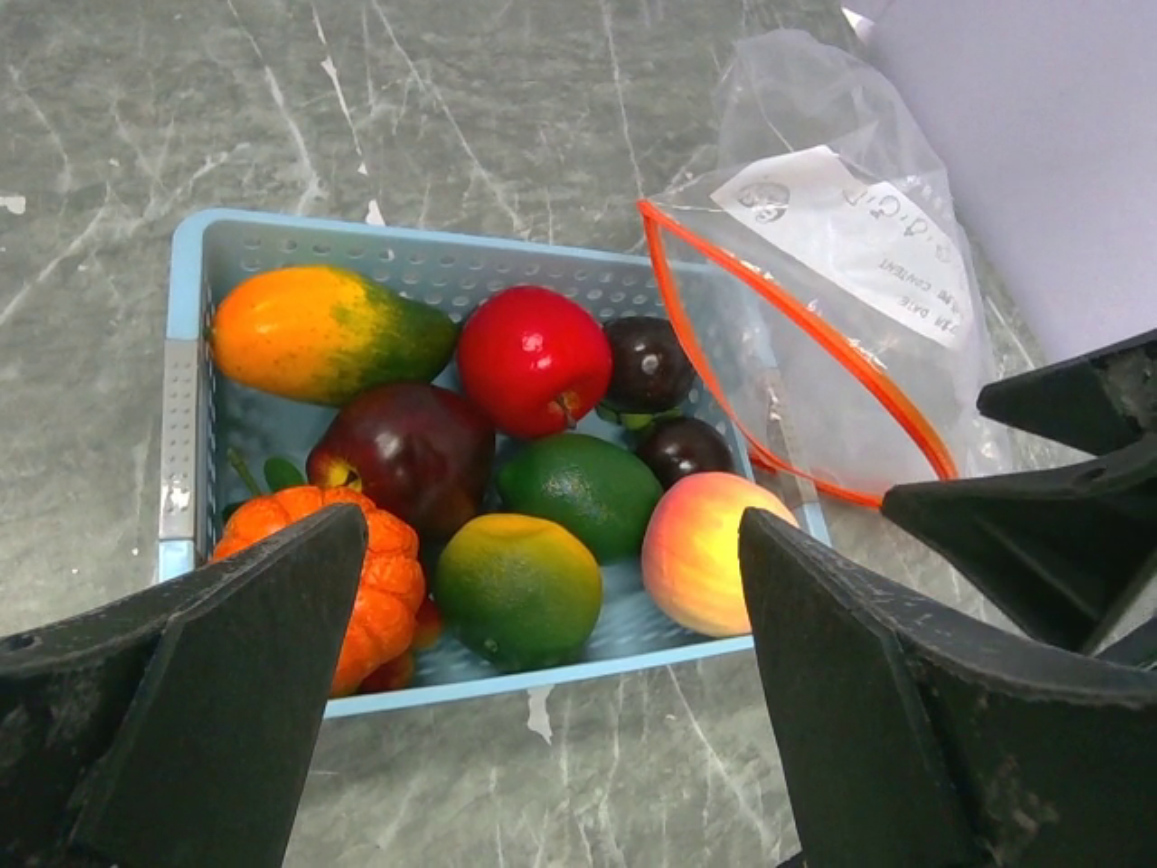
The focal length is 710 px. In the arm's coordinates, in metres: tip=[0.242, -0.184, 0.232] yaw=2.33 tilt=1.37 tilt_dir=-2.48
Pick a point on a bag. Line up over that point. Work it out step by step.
Bag: pixel (814, 263)
Spot straight below the gripper: (399, 664)
Error right in the picture ≈ 0.143 m
Error up in the picture ≈ 0.169 m
Picture right, in the arm's axes = (cos(yaw), sin(yaw)) = (cos(2.33), sin(2.33)) = (-0.688, 0.725)
Picture up, in the arm's axes = (-sin(yaw), cos(yaw)) = (-0.725, -0.688)
Move = error right × picture right + error up × picture up = 0.143 × (-0.688, 0.725) + 0.169 × (-0.725, -0.688) = (-0.221, -0.013) m
Target = tip + move = (0.242, -0.184) + (-0.221, -0.013) = (0.021, -0.197) m
Distance to move = √((-0.221)² + (-0.013)²) = 0.221 m
Lined up to begin with (within 0.02 m)? 0.221 ≥ 0.02, so no
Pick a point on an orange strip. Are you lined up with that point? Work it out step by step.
Orange strip: pixel (825, 335)
Spot straight below the gripper: (399, 664)
Error right in the picture ≈ 0.138 m
Error up in the picture ≈ 0.127 m
Picture right, in the arm's axes = (cos(yaw), sin(yaw)) = (cos(2.33), sin(2.33)) = (-0.688, 0.725)
Picture up, in the arm's axes = (-sin(yaw), cos(yaw)) = (-0.725, -0.688)
Move = error right × picture right + error up × picture up = 0.138 × (-0.688, 0.725) + 0.127 × (-0.725, -0.688) = (-0.187, 0.013) m
Target = tip + move = (0.242, -0.184) + (-0.187, 0.013) = (0.055, -0.171) m
Distance to move = √((-0.187)² + 0.013²) = 0.187 m
Lined up (within 0.02 m)? 0.187 ≥ 0.02, so no
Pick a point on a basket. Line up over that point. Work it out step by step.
Basket: pixel (443, 270)
Spot straight below the gripper: (399, 664)
Error right in the picture ≈ -0.008 m, ignoring height (the point only appears right of the landing spot because of the viewpoint)
Error up in the picture ≈ 0.184 m
Picture right, in the arm's axes = (cos(yaw), sin(yaw)) = (cos(2.33), sin(2.33)) = (-0.688, 0.725)
Picture up, in the arm's axes = (-sin(yaw), cos(yaw)) = (-0.725, -0.688)
Move = error right × picture right + error up × picture up = -0.008 × (-0.688, 0.725) + 0.184 × (-0.725, -0.688) = (-0.128, -0.132) m
Target = tip + move = (0.242, -0.184) + (-0.128, -0.132) = (0.114, -0.316) m
Distance to move = √((-0.128)² + (-0.132)²) = 0.184 m
Lined up to begin with (within 0.02 m)? 0.184 ≥ 0.02, so no
